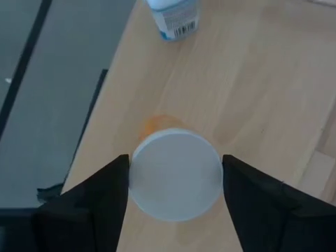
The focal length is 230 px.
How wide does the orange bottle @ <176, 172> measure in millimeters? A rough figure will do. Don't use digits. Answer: forty-four millimetres
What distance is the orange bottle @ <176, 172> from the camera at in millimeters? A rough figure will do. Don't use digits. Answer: one hundred three millimetres
